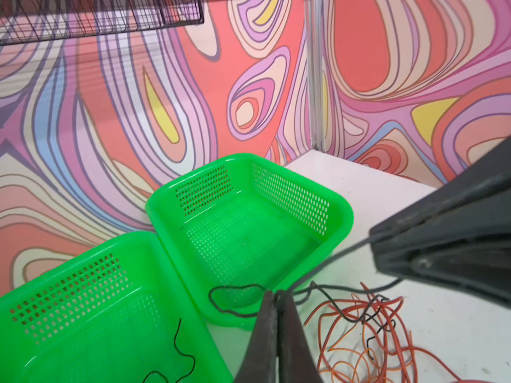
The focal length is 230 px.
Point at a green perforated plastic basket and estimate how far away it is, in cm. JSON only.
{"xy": [247, 222], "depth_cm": 51.0}
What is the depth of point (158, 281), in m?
0.38
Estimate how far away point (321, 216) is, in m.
0.42
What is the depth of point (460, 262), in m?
0.09
